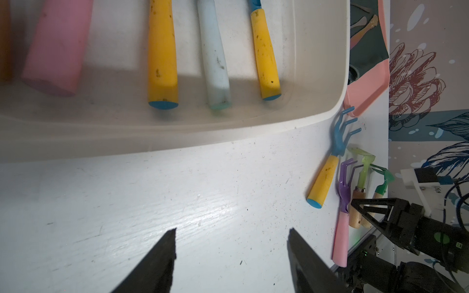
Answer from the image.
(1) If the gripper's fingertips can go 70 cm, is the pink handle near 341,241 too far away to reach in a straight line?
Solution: No
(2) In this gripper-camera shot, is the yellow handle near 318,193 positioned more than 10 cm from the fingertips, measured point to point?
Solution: Yes
